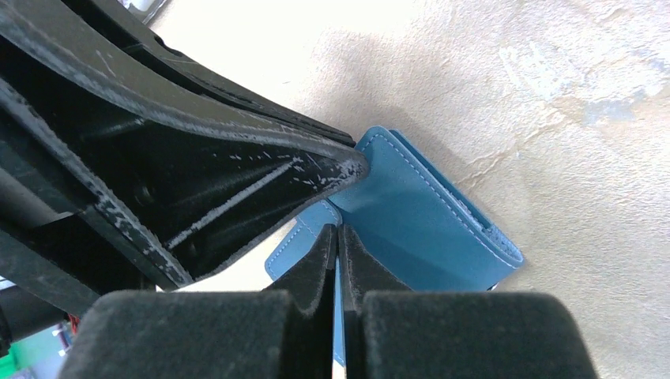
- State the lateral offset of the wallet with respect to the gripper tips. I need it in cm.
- With respect to the gripper tips, the lateral displacement of the wallet is 3.2 cm to the right.
